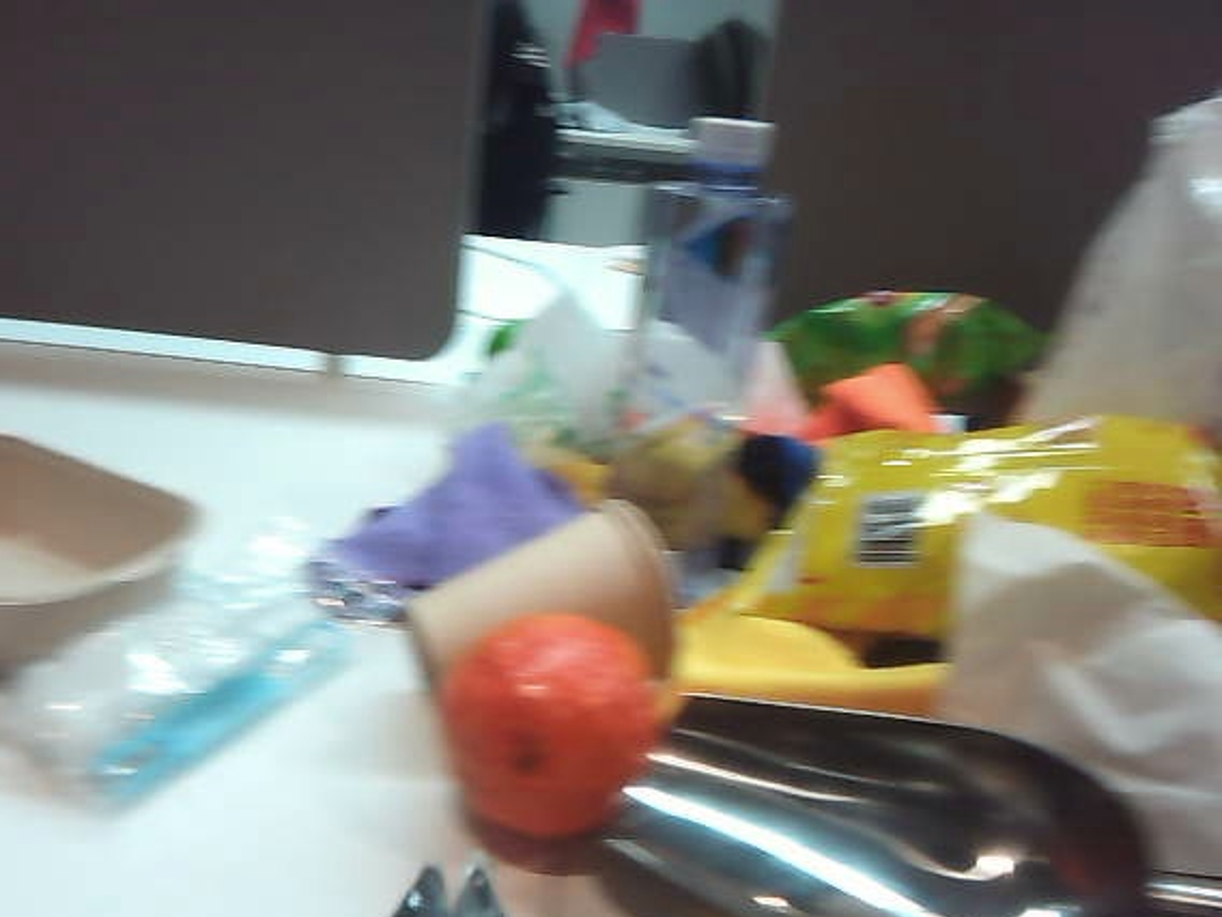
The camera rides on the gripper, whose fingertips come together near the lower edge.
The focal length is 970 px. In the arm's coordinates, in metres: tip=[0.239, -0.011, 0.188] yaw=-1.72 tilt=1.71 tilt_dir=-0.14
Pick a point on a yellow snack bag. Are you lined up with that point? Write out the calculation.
Yellow snack bag: at (986, 519)
Going straight down, the gripper lands: below the image
Offset right in the image ≈ 0.184 m
Offset up in the image ≈ 0.287 m
Image right, in the arm's axes = (cos(yaw), sin(yaw)) = (cos(-1.72), sin(-1.72)) = (-0.149, -0.989)
Image up, in the arm's axes = (-sin(yaw), cos(yaw)) = (0.989, -0.149)
Move = offset right * image right + offset up * image up = 0.184 * (-0.149, -0.989) + 0.287 * (0.989, -0.149) = (0.256, -0.225) m
Goal = tip + move = (0.239, -0.011) + (0.256, -0.225) = (0.495, -0.236) m
Length of the move = sqrt(0.256^2 + (-0.225)^2) = 0.341 m
Lined up (within 0.02 m)? 0.341 >= 0.02, so no
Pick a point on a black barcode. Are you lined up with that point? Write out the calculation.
Black barcode: at (889, 528)
Going straight down, the gripper lands: below the image
Offset right in the image ≈ 0.158 m
Offset up in the image ≈ 0.311 m
Image right, in the arm's axes = (cos(yaw), sin(yaw)) = (cos(-1.72), sin(-1.72)) = (-0.149, -0.989)
Image up, in the arm's axes = (-sin(yaw), cos(yaw)) = (0.989, -0.149)
Move = offset right * image right + offset up * image up = 0.158 * (-0.149, -0.989) + 0.311 * (0.989, -0.149) = (0.284, -0.203) m
Goal = tip + move = (0.239, -0.011) + (0.284, -0.203) = (0.523, -0.214) m
Length of the move = sqrt(0.284^2 + (-0.203)^2) = 0.349 m
Lined up (within 0.02 m)? 0.349 >= 0.02, so no
